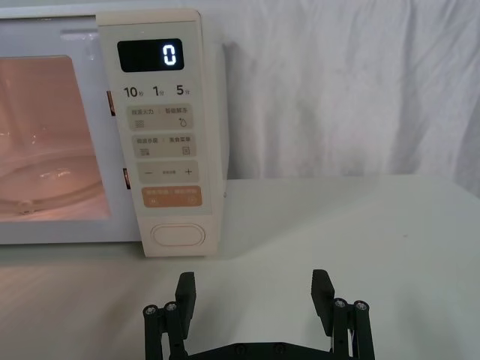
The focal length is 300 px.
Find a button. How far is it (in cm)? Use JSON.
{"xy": [177, 235], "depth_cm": 31.1}
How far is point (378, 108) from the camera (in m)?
0.557
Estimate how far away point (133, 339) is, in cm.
24.9
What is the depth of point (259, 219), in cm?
41.3
